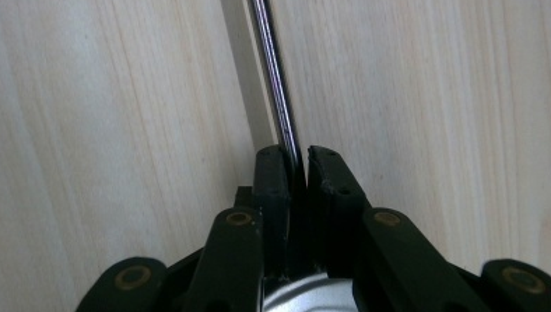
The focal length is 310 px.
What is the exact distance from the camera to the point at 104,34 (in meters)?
0.101

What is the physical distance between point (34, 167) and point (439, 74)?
0.157 metres

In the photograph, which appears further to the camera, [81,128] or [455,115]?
[455,115]

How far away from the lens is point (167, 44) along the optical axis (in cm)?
10.5

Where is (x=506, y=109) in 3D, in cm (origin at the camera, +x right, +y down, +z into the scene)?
(10.2, -2.0, 13.5)

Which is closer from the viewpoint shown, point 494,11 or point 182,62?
point 182,62

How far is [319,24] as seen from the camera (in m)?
0.115

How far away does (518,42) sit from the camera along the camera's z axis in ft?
0.434

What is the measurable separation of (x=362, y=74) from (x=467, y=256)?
0.313 feet

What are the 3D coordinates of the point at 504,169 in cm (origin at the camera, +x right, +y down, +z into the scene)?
(10.2, 0.6, 13.8)

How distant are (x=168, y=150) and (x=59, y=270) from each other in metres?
0.058

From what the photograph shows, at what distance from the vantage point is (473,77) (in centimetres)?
13.0

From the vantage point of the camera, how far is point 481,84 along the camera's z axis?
0.131 metres

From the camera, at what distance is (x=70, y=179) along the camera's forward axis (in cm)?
10.4

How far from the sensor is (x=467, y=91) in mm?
130

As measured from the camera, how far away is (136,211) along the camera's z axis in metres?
0.110

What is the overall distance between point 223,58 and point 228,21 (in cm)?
1.3

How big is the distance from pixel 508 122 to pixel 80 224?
179 mm

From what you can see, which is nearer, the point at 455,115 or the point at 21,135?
the point at 21,135

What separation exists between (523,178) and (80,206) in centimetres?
18.6

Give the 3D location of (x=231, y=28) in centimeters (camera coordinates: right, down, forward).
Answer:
(-1.6, -4.6, 10.9)
